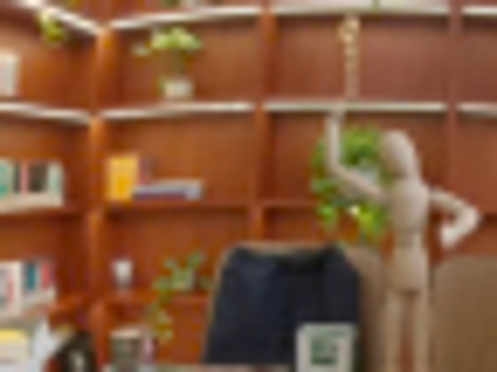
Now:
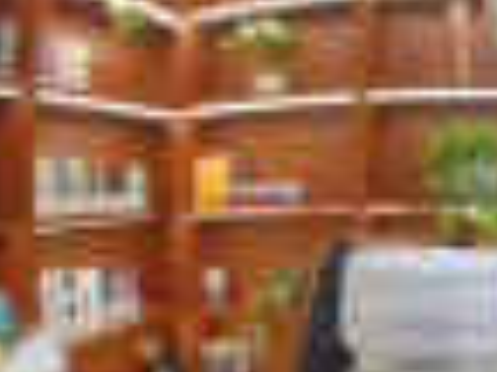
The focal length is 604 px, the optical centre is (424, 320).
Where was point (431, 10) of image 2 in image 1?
[325, 26]
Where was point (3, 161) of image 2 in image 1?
out of view
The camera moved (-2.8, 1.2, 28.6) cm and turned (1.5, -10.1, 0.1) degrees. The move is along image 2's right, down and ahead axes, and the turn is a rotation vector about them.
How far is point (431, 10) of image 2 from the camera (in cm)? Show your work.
Same point in image 1: (325, 26)
Lens distortion: too large to triangulate
Depth ≈ 219.3 cm
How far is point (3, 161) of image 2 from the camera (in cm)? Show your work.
Same point in image 1: out of view, so can't triangulate
Depth ≈ 148.4 cm
